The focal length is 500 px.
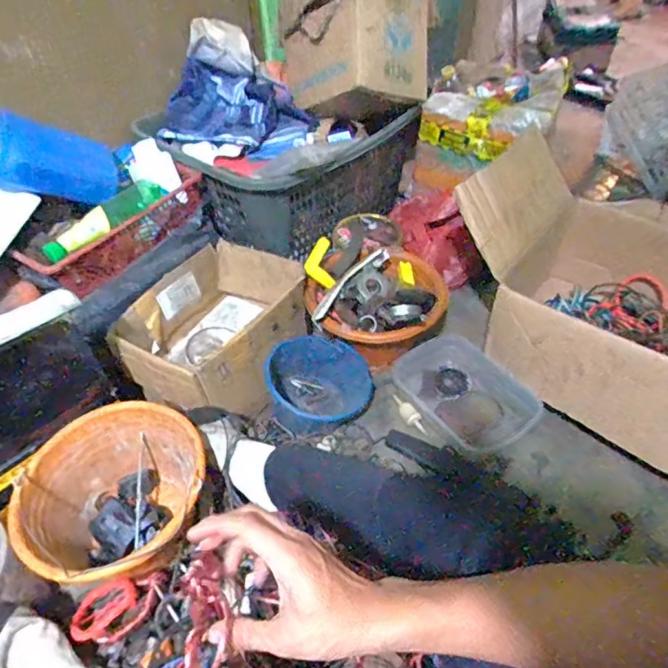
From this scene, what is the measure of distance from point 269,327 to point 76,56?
0.614m

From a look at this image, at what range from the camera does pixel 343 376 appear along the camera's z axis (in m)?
0.946

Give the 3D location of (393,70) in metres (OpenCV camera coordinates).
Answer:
(0.120, -0.530, 1.002)

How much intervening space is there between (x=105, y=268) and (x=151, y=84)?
1.418 feet

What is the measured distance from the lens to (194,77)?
1.081 metres

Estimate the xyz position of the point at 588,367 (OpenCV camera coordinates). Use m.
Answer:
(0.413, 0.054, 0.810)

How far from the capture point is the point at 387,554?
0.751m

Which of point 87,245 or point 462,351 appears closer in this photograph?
point 87,245

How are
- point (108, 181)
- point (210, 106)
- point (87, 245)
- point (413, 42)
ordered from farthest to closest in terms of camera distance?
point (210, 106), point (413, 42), point (108, 181), point (87, 245)

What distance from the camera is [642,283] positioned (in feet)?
3.251

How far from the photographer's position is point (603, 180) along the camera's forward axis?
5.477 feet

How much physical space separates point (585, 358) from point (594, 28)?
1869 millimetres

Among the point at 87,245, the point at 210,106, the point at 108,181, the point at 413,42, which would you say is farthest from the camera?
the point at 210,106

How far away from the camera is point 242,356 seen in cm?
81.8

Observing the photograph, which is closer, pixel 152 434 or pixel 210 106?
pixel 152 434

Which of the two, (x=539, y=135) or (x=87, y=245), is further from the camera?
(x=539, y=135)

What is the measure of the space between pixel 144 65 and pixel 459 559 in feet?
3.577

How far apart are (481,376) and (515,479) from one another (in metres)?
0.203

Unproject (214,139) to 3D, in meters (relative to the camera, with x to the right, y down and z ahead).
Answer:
(-0.242, -0.393, 1.006)

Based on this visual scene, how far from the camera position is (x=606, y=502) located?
0.803m

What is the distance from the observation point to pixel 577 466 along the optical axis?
0.835 meters

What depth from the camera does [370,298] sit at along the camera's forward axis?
0.910 metres

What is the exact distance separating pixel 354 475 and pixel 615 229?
74.1cm
